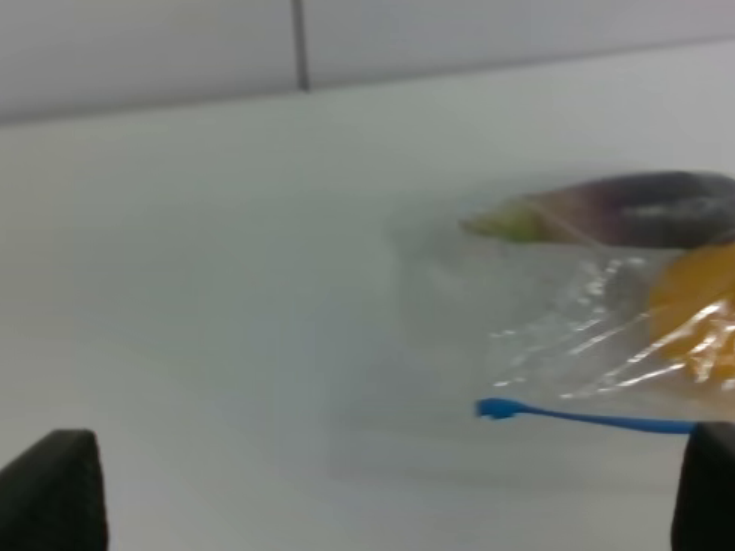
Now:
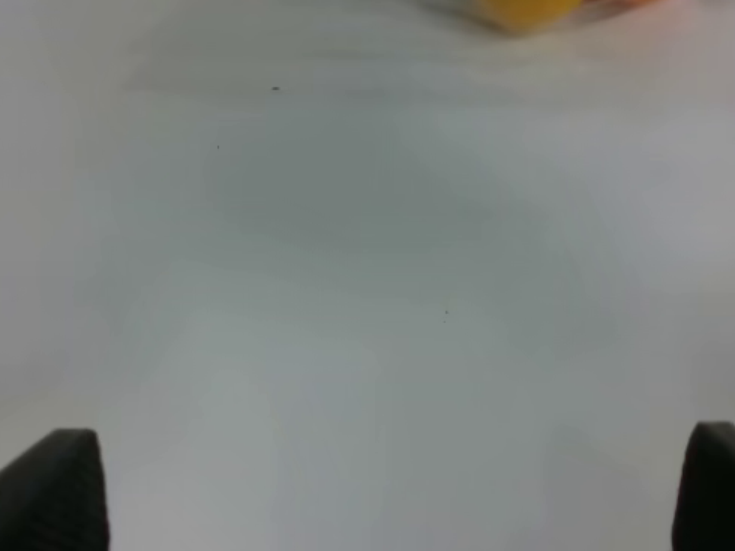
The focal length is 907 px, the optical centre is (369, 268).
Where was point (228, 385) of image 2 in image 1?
out of view
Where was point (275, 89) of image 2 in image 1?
[444, 448]
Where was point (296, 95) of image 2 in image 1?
[465, 458]
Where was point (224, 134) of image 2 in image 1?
[392, 505]
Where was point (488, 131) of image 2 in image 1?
[663, 529]
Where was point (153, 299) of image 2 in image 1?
out of view
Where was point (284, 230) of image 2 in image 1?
out of view
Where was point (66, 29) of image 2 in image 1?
[246, 351]
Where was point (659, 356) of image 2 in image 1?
out of view
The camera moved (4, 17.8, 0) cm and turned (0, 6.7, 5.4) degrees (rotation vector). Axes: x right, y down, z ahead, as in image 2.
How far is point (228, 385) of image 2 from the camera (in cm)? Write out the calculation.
Same point in image 1: out of view, so can't triangulate
Depth ≈ 34.9 cm
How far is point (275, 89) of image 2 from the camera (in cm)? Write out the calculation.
Same point in image 1: (444, 448)
Lens distortion: small
With the camera's turn undone = (444, 448) rotated by (0, -6.7, -5.4) degrees = (354, 444)
Disparity in y = 444 - 89 = 355 px
Pixels from centre = 444 - 268 = 176 px
Depth = (focal length × move down - pixels from centre × move ahead) / disparity = (907 × 17.8 - 176 × 0) / 355 = (16144.6 - 0) / 355 = 16144.6 / 355 = 45.5 cm
